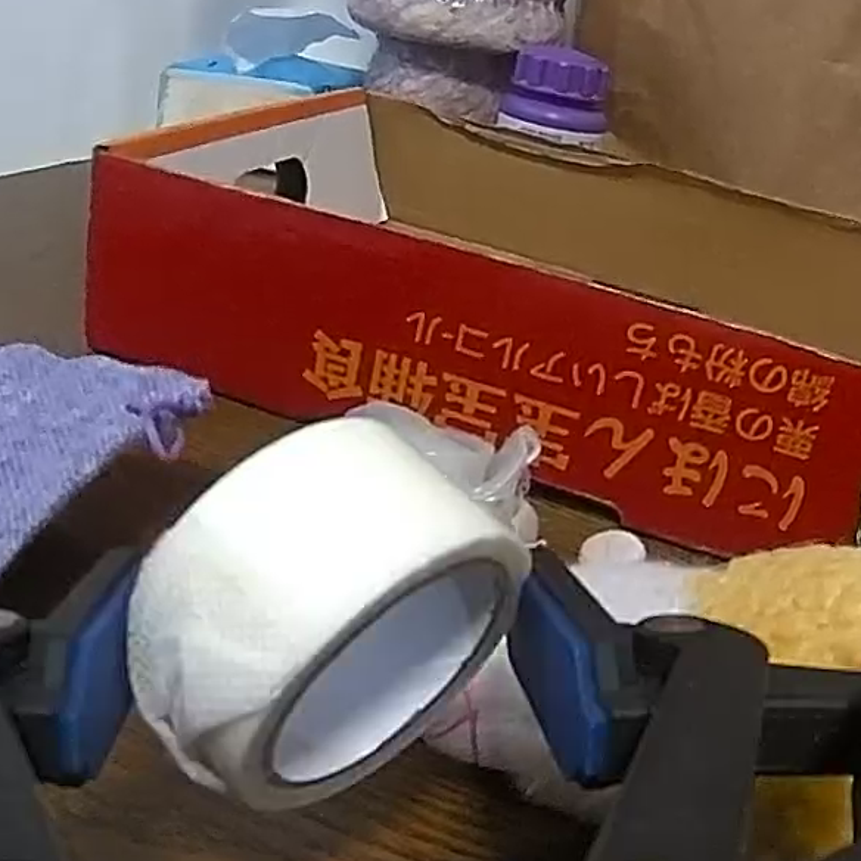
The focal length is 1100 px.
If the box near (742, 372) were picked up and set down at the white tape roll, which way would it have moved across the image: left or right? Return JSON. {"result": "left"}
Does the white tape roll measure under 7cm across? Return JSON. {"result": true}
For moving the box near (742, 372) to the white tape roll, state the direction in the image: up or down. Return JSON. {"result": "down"}
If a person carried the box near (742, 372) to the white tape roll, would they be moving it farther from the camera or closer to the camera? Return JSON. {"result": "closer"}
